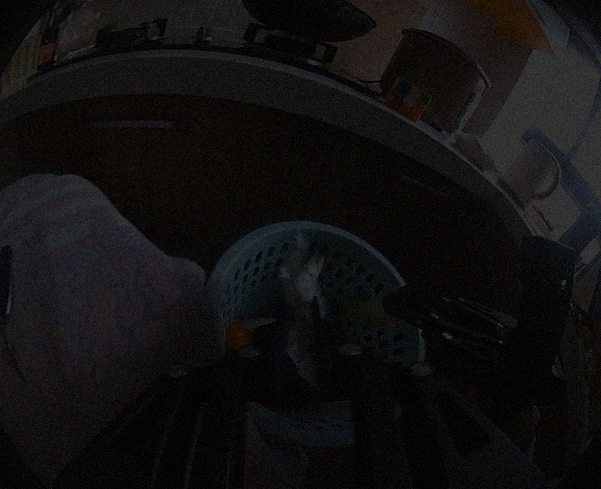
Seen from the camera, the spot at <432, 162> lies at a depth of 12.8 in.
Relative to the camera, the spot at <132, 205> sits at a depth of 12.9 in.
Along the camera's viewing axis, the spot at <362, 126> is 10.7 in out.
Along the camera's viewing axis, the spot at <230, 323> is 13.1 in out.
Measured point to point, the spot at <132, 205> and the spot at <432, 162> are 20.7 in apart.
